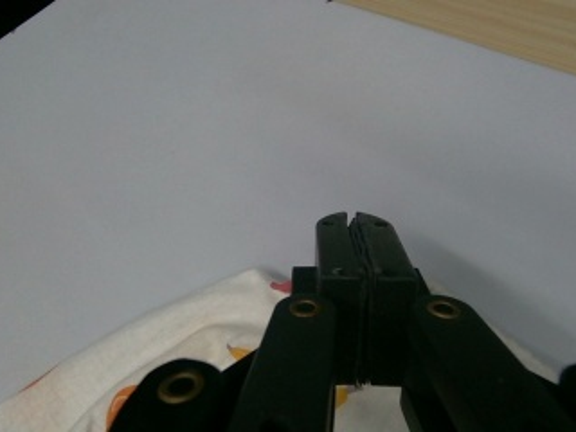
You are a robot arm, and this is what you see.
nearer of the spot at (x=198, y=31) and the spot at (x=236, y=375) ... the spot at (x=236, y=375)
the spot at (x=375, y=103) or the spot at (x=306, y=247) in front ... the spot at (x=306, y=247)
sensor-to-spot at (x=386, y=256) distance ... 8.2 centimeters
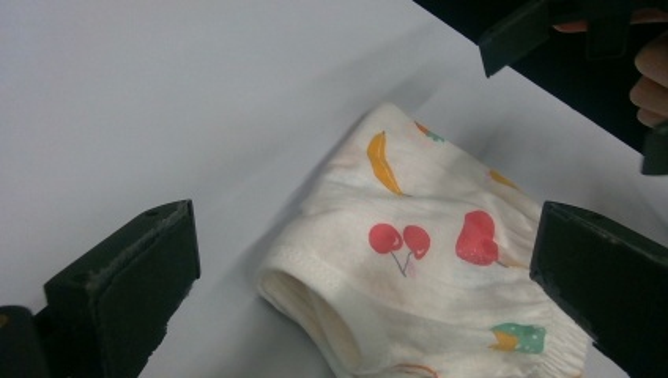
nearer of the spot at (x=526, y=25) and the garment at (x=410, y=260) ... the garment at (x=410, y=260)
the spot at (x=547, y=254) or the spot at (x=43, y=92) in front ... the spot at (x=547, y=254)
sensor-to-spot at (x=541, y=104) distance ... 34.5 centimeters
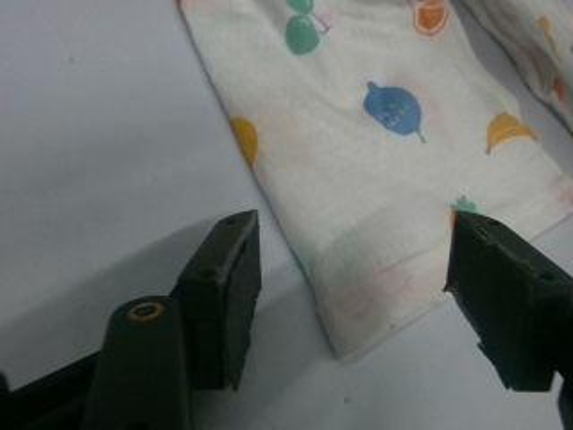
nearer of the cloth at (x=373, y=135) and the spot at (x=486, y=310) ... the spot at (x=486, y=310)
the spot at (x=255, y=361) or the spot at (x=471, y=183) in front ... the spot at (x=255, y=361)
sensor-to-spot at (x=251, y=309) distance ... 8.7 centimeters
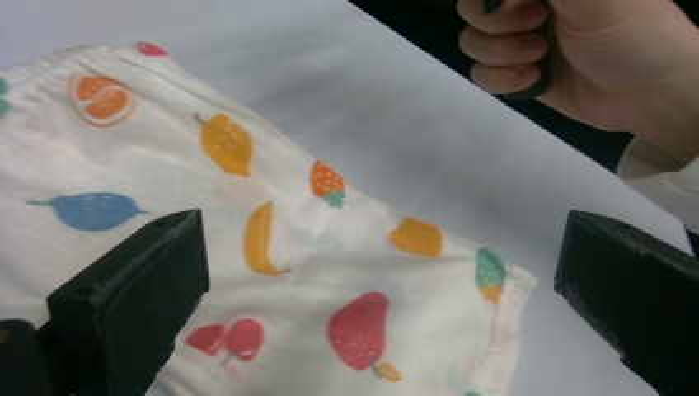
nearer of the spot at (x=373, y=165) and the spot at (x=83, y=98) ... the spot at (x=83, y=98)
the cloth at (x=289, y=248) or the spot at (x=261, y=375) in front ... the spot at (x=261, y=375)
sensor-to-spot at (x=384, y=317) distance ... 17.6 centimeters
